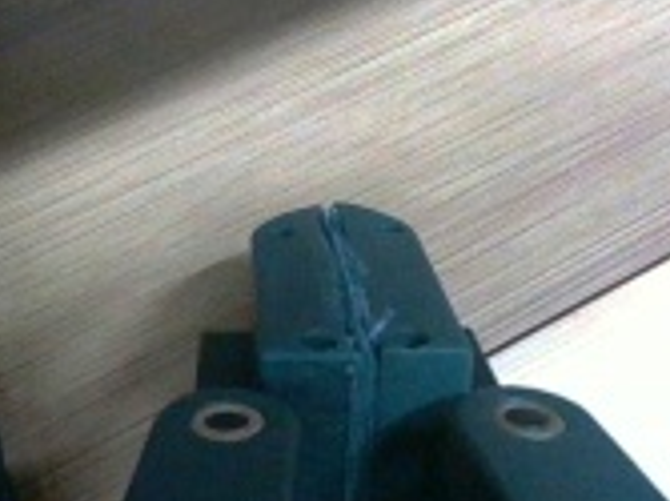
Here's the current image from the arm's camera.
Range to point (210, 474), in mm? 64 mm.
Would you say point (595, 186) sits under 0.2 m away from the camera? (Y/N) Y.
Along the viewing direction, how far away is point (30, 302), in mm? 116 mm.
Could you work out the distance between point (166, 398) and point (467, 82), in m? 0.064 m.
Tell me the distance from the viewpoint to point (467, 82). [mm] 132 mm.
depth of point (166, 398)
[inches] 4.3 in.
